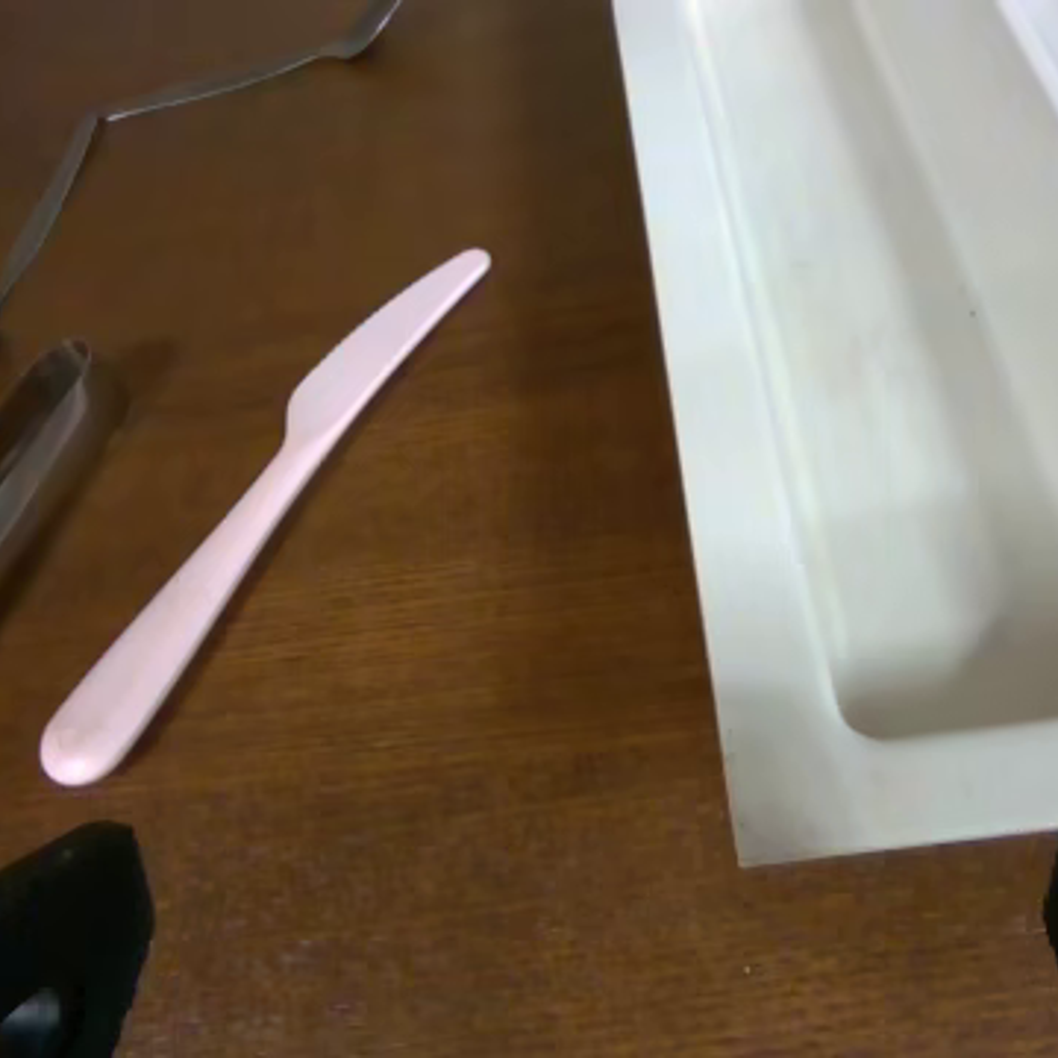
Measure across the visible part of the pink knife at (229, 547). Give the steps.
Real size ≈ 16.5 cm
Edge pixels: (56, 780), (436, 269)
Size in the image = √((436 − 56)² + (780 − 269)²) = 637 px
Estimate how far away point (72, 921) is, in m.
0.08
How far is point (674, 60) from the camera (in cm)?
22.7
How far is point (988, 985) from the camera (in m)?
0.17
